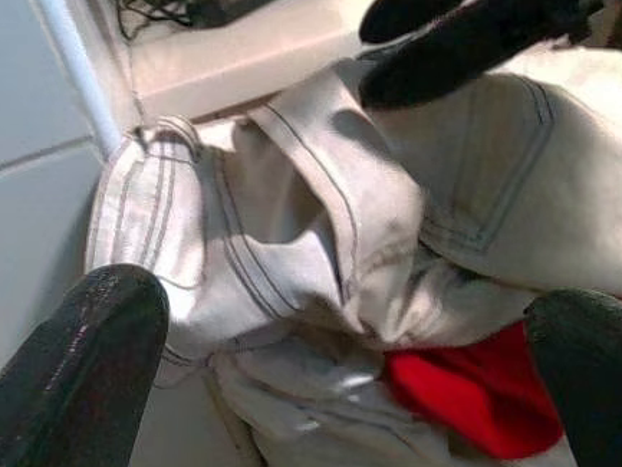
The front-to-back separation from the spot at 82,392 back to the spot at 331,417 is 25.3 cm.
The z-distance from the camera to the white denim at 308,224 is 25.3 cm.
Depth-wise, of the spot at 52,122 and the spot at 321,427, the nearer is the spot at 52,122.
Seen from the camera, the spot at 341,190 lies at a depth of 24.6 cm.
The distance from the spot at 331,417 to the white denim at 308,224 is 12.5 cm.
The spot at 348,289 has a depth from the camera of 25.0 cm.
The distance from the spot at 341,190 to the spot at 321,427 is 15.0 cm.
